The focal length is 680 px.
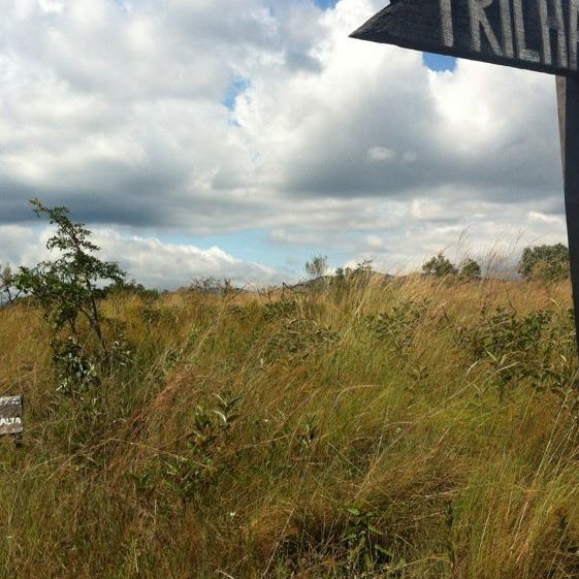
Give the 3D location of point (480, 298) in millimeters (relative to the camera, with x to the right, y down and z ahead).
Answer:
(2065, 100, 7419)

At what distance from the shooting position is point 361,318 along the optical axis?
6.18 metres

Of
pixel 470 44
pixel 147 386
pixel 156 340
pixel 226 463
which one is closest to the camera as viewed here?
pixel 470 44

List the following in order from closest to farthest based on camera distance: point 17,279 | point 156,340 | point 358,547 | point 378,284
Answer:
point 358,547 → point 17,279 → point 156,340 → point 378,284

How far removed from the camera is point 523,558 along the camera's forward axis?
2723 mm

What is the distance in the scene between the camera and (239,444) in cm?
359

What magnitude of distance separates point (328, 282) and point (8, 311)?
13.5 feet

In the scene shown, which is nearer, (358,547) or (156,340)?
(358,547)

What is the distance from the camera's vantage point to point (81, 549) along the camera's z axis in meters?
2.70

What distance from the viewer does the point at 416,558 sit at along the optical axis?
2.83m

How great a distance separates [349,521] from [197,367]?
6.45ft

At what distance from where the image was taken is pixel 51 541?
2717mm

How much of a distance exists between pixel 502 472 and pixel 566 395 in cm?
94

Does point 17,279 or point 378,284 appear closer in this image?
point 17,279

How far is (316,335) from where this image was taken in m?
5.44

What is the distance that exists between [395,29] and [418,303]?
4579mm

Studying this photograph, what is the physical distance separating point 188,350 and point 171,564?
10.3ft

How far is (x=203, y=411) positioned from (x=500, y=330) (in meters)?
2.67

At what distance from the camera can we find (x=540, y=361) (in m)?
4.34

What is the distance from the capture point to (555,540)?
2.92 m

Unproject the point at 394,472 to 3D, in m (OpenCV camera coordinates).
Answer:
(0.49, 0.86, 3.23)

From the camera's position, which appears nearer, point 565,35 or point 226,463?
point 565,35

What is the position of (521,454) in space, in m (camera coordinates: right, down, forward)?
(1.23, 0.88, 3.66)
